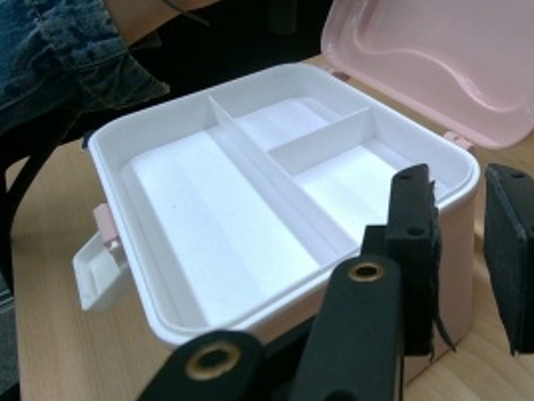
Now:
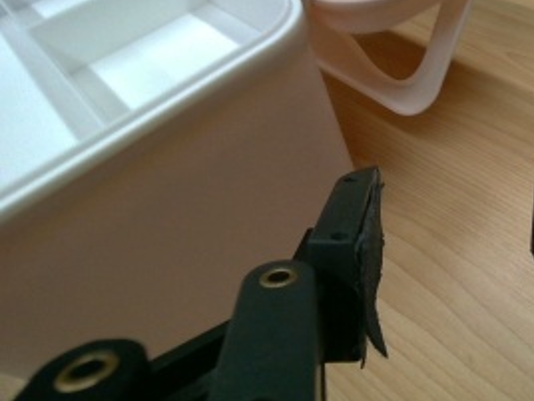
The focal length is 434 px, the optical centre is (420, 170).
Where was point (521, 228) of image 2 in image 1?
out of view
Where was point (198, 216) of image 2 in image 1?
hidden
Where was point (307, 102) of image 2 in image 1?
[466, 233]
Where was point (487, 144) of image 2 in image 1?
out of view
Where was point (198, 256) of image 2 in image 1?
hidden
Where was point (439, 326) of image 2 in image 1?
out of view
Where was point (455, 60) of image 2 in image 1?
out of view
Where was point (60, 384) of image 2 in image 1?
on the gripper
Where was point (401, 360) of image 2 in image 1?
out of view
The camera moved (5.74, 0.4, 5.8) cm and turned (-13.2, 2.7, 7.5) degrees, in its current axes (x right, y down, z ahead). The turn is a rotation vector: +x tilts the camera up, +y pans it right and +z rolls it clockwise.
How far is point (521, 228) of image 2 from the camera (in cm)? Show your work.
In image 1: out of view, so can't triangulate
Depth: about 23.3 cm
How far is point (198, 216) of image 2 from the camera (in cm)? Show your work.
In image 1: hidden, so can't triangulate
Depth: about 15.5 cm
